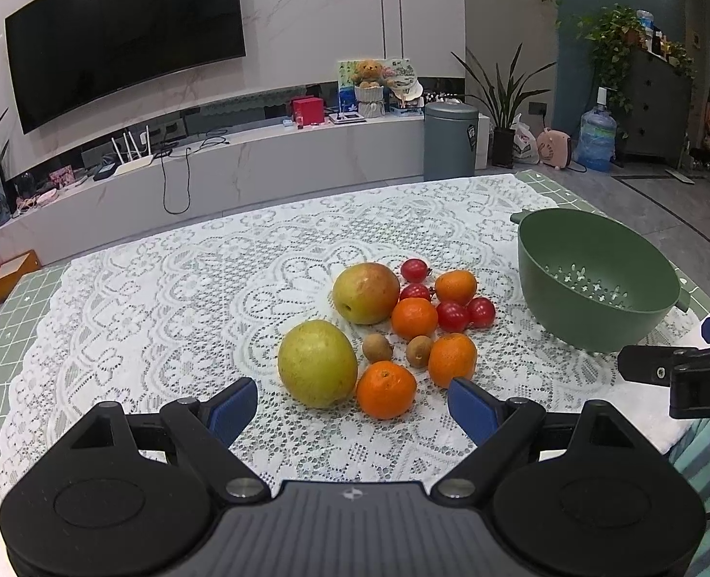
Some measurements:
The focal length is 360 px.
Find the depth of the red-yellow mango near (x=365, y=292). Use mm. 338 millimetres
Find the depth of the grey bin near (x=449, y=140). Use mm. 1488 millimetres
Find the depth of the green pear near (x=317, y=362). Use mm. 267 millimetres
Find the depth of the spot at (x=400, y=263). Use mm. 456 millimetres
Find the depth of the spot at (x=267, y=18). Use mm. 1342 millimetres
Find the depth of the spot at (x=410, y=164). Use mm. 1740 millimetres
